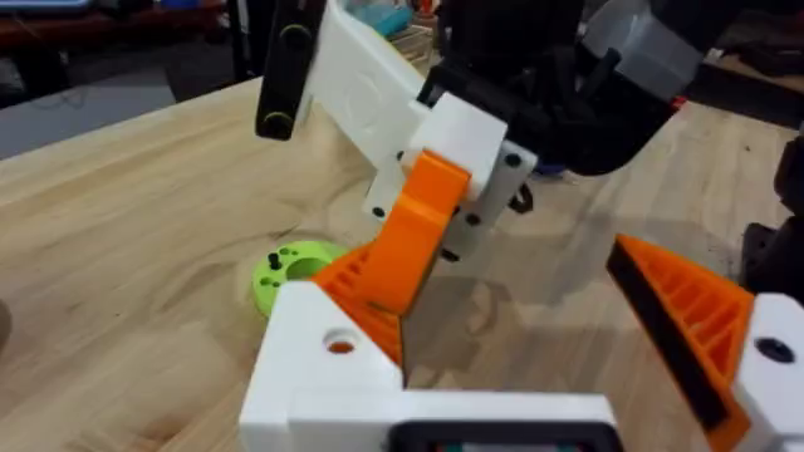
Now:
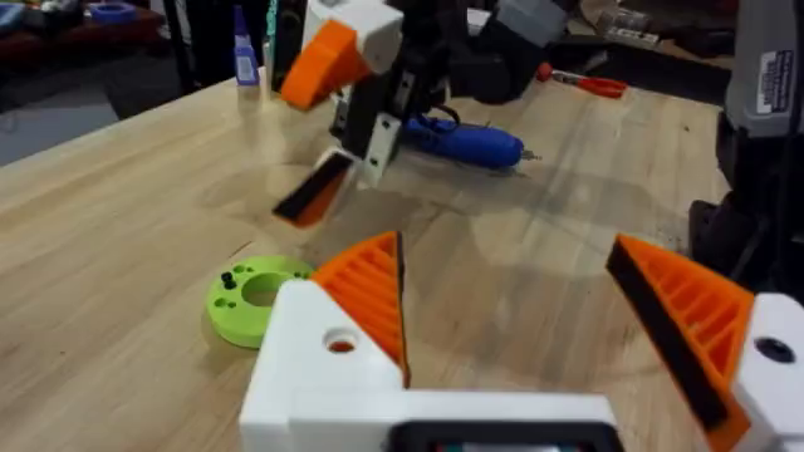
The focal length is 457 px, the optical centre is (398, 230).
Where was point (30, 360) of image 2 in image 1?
[90, 318]
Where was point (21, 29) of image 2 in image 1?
[96, 9]
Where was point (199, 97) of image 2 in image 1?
[255, 84]
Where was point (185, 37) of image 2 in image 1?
[243, 26]
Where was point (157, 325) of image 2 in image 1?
[205, 297]
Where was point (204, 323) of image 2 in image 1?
[248, 299]
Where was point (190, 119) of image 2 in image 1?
[246, 105]
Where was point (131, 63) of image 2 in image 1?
[189, 48]
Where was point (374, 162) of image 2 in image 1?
moved
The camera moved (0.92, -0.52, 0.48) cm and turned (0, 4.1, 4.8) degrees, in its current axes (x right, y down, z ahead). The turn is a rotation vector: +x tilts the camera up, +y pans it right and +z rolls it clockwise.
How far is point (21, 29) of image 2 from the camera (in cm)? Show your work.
Same point in image 1: (96, 9)
Lens distortion: small
With the camera's turn undone = (96, 9) rotated by (0, -4.1, -4.8) degrees = (28, 26)
Parallax in x = 28 - 21 = 7 px, too small to triangulate
Estimated depth ~ 118.1 cm
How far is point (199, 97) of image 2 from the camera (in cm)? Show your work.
Same point in image 1: (255, 84)
Lens distortion: small
With the camera's turn undone = (255, 84) rotated by (0, -4.1, -4.8) degrees = (206, 94)
Parallax in x = 206 - 199 = 7 px, too small to triangulate
Estimated depth ~ 70.1 cm
